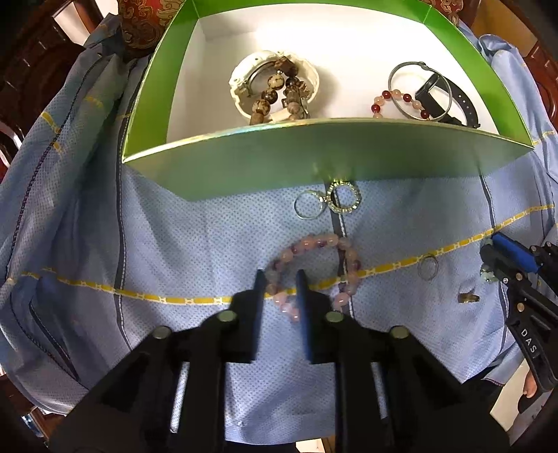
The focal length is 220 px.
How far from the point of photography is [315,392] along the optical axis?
0.108 m

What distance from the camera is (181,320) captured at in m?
0.124

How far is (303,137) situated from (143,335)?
0.520ft

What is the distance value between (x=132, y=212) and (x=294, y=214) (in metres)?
0.120

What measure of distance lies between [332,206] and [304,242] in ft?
0.096

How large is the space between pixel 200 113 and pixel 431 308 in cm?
23.4

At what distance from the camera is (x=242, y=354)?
0.213ft

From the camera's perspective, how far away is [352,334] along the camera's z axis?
0.215 feet

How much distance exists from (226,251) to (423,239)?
139 millimetres

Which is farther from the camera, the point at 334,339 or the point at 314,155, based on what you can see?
the point at 314,155

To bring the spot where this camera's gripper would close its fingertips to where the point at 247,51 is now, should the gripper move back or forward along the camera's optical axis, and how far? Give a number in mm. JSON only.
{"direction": "forward", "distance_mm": 34}

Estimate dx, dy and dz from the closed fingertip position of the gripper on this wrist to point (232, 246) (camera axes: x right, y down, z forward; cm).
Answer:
(-2.9, -1.9, 0.4)

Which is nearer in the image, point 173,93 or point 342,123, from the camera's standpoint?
point 342,123

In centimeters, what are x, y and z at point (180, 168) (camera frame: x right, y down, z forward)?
(-4.5, -2.5, 8.9)

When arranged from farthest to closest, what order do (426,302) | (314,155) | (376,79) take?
1. (376,79)
2. (426,302)
3. (314,155)

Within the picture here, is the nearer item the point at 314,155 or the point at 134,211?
the point at 314,155

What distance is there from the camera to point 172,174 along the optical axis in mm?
94

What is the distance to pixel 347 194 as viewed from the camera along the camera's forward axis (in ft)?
0.452

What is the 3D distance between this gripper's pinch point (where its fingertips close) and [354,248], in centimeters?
5.2

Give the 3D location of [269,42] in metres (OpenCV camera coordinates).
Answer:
(-0.009, -0.186, 0.165)

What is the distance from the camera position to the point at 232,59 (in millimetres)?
163

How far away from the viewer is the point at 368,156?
0.099m

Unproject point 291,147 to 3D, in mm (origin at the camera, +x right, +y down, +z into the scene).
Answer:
(6, -31, 86)

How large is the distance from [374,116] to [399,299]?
5.44 inches

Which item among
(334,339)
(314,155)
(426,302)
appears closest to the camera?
(334,339)

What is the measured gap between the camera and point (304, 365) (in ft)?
0.374

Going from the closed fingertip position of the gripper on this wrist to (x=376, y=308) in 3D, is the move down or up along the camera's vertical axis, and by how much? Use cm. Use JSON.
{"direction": "down", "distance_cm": 2.2}
